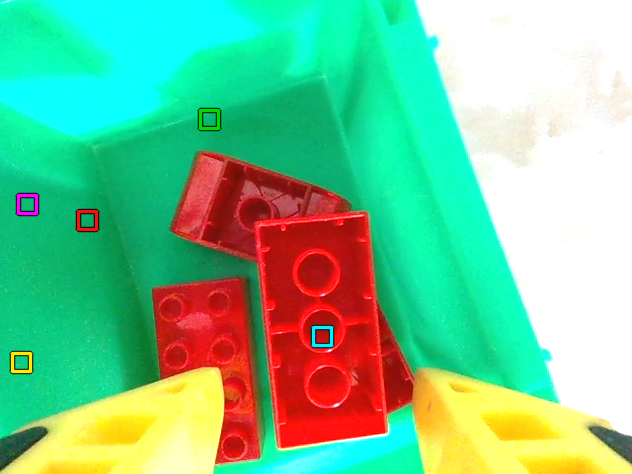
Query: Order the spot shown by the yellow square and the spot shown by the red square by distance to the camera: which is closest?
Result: The spot shown by the yellow square
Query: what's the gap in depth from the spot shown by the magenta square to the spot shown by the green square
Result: 5.0 centimetres
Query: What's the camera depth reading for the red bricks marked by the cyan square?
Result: 11.0 centimetres
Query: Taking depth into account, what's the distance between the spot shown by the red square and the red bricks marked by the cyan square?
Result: 9.2 centimetres
